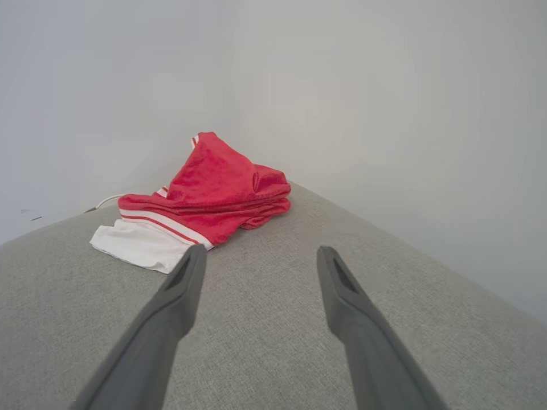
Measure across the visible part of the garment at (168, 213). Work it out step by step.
Actual size ~ 22.2 cm
Edge pixels: (102, 251), (256, 164)
Size in the image = sqrt((256 - 102)**2 + (251 - 164)**2) = 177 px
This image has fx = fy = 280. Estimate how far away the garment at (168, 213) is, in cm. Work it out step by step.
Depth = focal length * actual size / size in the image = 280 * 22.2 / 177 = 35.1 cm
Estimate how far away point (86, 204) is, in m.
0.921
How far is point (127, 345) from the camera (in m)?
0.066
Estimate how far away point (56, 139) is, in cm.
81.0
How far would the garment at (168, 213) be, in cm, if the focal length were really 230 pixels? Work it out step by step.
Depth = focal length * actual size / size in the image = 230 * 22.2 / 177 = 28.8 cm
